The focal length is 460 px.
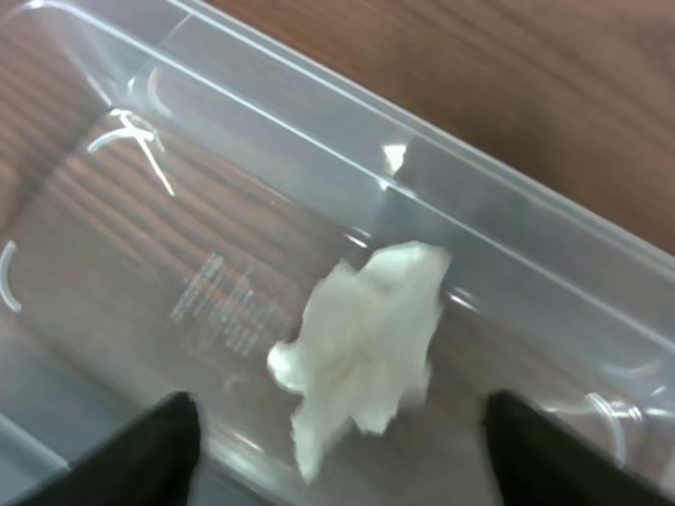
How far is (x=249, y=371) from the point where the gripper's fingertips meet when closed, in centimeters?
10.9

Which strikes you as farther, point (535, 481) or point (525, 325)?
point (525, 325)

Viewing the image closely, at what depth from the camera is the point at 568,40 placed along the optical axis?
0.821 feet

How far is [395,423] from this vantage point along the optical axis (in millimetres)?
194

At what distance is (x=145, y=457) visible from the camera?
0.070 m

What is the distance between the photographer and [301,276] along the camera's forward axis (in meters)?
0.207

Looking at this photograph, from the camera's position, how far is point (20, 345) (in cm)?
19.6

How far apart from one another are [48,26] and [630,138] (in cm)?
30.3

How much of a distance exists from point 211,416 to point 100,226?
10.0 cm

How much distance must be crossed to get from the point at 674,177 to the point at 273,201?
20.3 cm

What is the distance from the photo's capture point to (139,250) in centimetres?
20.8

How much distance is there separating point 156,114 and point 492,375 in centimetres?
20.1

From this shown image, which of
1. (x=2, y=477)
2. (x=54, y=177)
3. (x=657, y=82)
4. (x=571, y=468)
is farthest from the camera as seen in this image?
(x=657, y=82)

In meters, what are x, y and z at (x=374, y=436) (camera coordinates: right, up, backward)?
(0.016, -0.077, -0.192)

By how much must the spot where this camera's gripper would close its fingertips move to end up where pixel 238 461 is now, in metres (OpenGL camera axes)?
(-0.040, -0.052, -0.092)

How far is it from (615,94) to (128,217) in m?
0.257

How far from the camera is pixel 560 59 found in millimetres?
247

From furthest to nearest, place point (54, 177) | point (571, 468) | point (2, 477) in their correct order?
point (54, 177) > point (2, 477) > point (571, 468)

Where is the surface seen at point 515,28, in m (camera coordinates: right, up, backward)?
(0.098, 0.124, -0.251)

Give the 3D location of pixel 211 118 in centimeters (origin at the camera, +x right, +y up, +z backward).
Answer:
(-6.0, 6.4, -21.8)

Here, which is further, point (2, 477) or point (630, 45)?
point (630, 45)

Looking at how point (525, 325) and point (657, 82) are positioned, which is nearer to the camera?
point (525, 325)

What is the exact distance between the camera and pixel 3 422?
0.188m

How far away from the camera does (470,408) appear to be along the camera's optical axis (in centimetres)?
19.6

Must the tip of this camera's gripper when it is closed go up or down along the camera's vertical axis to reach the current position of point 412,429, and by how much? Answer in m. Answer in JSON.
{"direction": "down", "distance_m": 0.041}

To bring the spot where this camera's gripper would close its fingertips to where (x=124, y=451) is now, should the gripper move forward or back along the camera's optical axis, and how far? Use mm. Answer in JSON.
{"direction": "back", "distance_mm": 29}

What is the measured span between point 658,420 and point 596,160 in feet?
0.411
